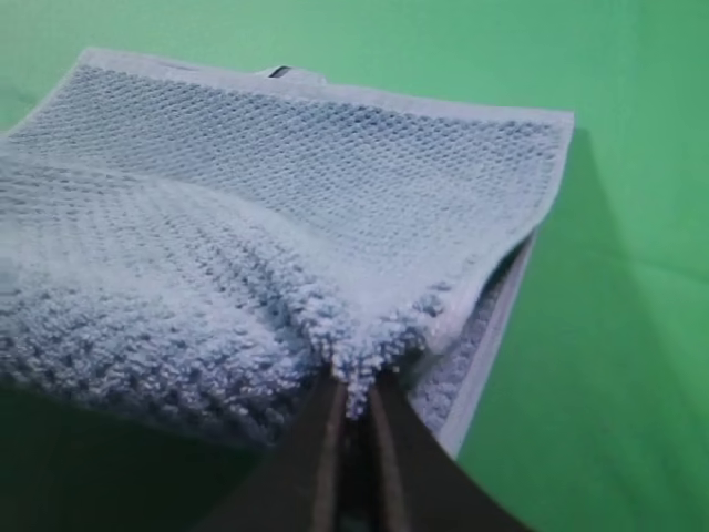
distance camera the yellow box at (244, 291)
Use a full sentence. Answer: I can't spot any yellow box.
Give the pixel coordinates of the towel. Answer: (331, 187)
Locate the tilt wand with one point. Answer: I can't find the tilt wand in this picture.
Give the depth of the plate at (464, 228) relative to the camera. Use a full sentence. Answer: I don't see the plate anywhere in the frame.
